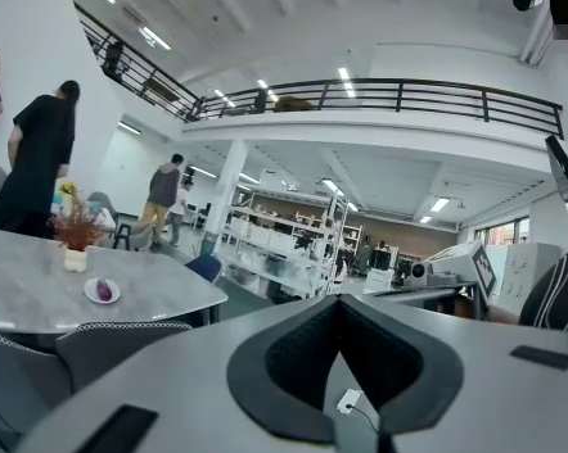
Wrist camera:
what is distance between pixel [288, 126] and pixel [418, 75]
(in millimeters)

roughly 2369 millimeters

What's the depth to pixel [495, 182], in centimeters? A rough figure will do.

About 209 centimeters from the camera.

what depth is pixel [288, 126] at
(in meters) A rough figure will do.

The depth is 2.93 meters.

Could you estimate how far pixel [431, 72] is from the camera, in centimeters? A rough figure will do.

Roughly 194 centimeters from the viewpoint.

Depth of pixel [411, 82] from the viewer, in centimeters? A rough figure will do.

Somewhere near 202 centimeters.

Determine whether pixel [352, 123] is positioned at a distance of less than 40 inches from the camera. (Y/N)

N

